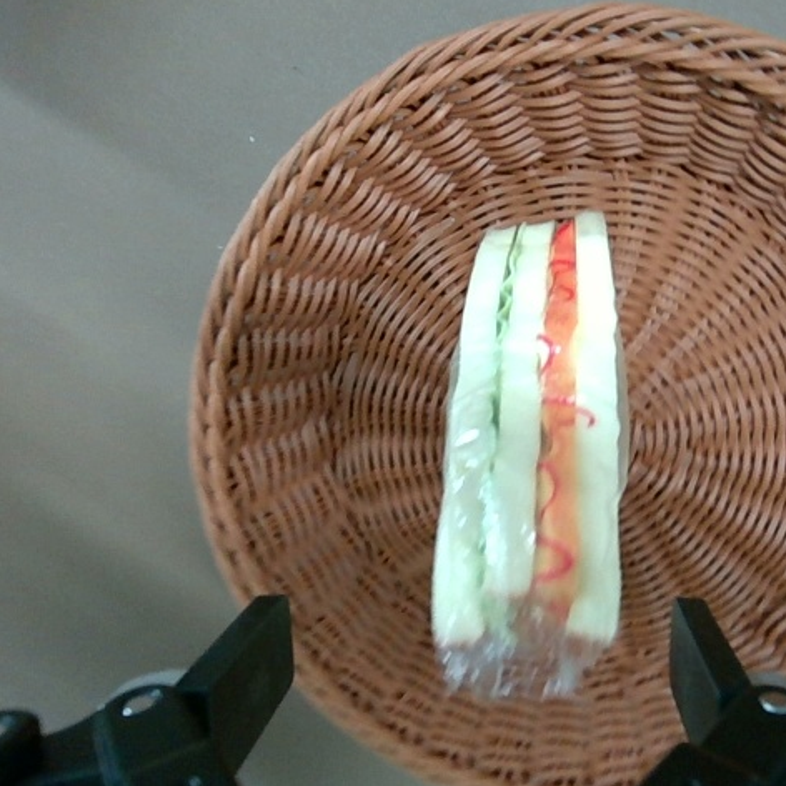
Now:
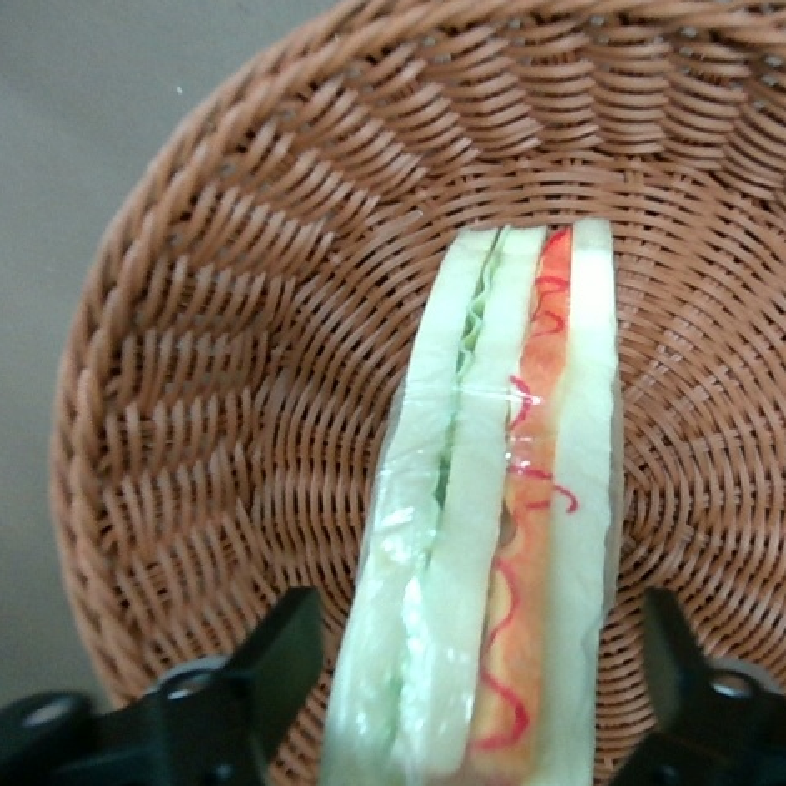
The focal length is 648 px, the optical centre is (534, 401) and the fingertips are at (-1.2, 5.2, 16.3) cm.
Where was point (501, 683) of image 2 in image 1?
[551, 539]
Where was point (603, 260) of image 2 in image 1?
[601, 243]
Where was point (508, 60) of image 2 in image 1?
[515, 96]
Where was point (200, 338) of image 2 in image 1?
[291, 333]
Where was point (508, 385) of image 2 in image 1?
[537, 341]
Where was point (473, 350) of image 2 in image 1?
[508, 319]
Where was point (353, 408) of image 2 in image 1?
[412, 380]
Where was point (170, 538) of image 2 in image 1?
[279, 493]
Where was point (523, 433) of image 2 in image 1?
[551, 374]
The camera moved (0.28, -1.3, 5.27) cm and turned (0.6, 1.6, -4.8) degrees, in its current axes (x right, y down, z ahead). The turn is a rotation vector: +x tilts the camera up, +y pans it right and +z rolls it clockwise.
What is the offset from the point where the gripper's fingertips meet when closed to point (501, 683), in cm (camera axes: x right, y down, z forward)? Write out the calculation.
Same point in image 1: (551, 539)
Lens distortion: small
Without the rotation = (551, 539) rotated by (-0.6, -1.6, 4.8) degrees = (521, 546)
Shift in y = 546 − 683 = -137 px
Pixels from centre = 546 − 401 = 145 px
Depth = (focal length × move down − pixels from centre × move ahead) ÷ shift = (648 × (-1.3) − 145 × 5.27) ÷ (-137) = (-842.4 − 764.15) ÷ (-137) = -1606.55 ÷ (-137) = 11.7 cm
Right of the camera = (x − centre x) × depth ÷ focal length = (501 − 534) × 11.7 ÷ 648 = -0.6 cm
Down from the camera = (y − centre y) × depth ÷ focal length = (683 − 401) × 11.7 ÷ 648 = 5.1 cm
From the fingertips = (right, down, depth) − fingertips = (-0.6, 5.1, 11.7) − (-1.2, 5.2, 16.3) = (0.6, -0.1, -4.6) cm
Between the fingers? maybe
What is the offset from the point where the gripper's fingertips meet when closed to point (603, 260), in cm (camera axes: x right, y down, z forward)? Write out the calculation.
Same point in image 1: (601, 243)
Lens distortion: small
Without the rotation = (601, 243) rotated by (-0.6, -1.6, 4.8) degrees = (595, 256)
Shift in x = 595 − 603 = -8 px, too small to triangulate
Depth ≈ 17.5 cm
Right of the camera = (x − centre x) × depth ÷ focal length = (603 − 534) × 17.5 ÷ 648 = 1.9 cm
Down from the camera = (y − centre y) × depth ÷ focal length = (260 − 401) × 17.5 ÷ 648 = -3.8 cm
From the fingertips = (right, down, depth) − fingertips = (1.9, -3.8, 17.5) − (-1.2, 5.2, 16.3) = (3.1, -9.0, 1.2) cm
Between the fingers? no
